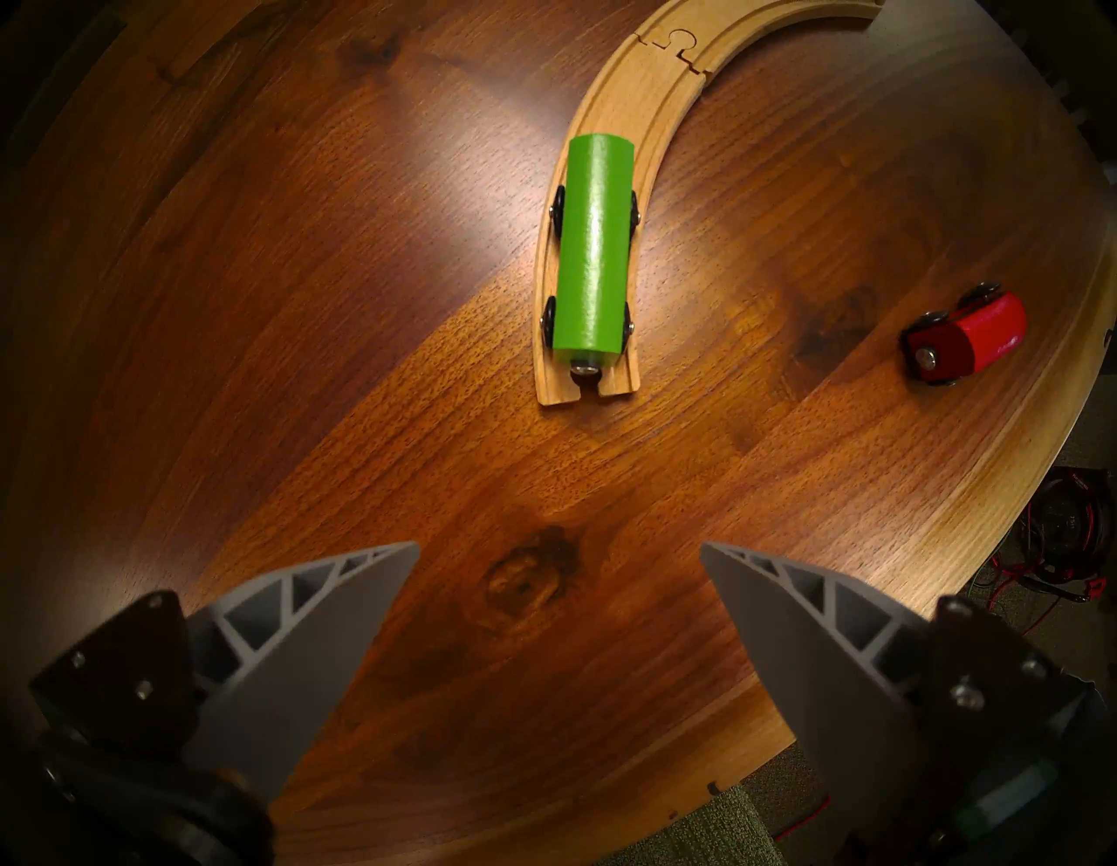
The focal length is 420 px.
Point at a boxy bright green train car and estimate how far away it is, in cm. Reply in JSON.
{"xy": [587, 323], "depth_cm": 12.7}
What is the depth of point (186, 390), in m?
0.18
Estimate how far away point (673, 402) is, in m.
0.17
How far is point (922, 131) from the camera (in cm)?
16.6
